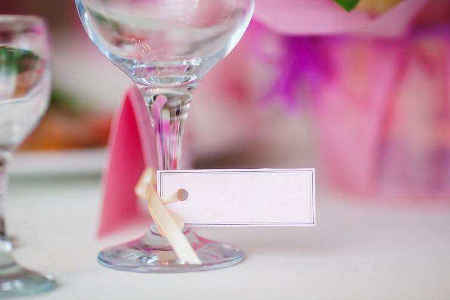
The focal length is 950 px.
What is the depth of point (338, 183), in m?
0.63
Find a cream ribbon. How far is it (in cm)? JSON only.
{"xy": [166, 216], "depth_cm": 42.2}
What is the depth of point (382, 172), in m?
0.58
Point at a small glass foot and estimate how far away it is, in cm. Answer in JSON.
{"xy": [165, 255], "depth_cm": 42.5}
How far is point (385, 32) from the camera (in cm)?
54.5
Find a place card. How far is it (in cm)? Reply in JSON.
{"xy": [242, 196], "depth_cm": 42.7}
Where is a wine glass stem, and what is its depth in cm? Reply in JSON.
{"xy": [168, 120], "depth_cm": 43.1}
